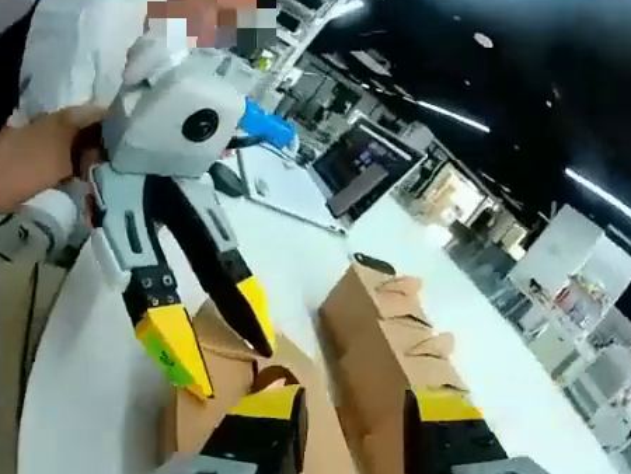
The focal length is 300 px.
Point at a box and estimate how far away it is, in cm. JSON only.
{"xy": [366, 298], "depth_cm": 32.3}
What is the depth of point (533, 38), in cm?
173.9
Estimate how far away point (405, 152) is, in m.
0.652
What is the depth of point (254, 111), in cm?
92.6
